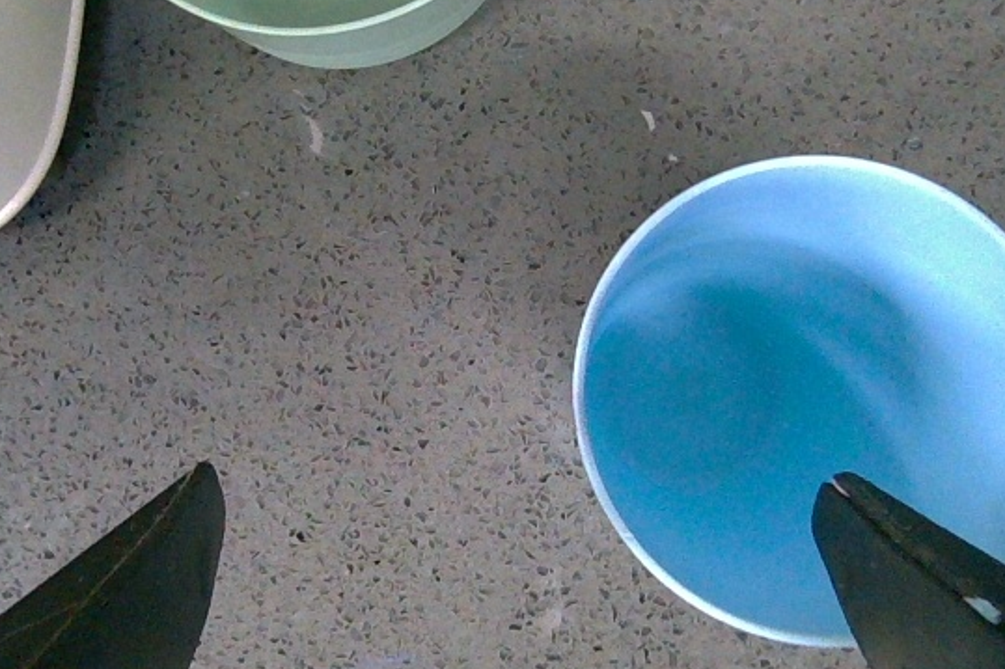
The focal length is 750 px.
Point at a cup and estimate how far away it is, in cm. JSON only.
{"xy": [765, 375], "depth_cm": 19.5}
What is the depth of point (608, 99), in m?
0.209
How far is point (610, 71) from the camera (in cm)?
20.9
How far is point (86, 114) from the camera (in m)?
0.216
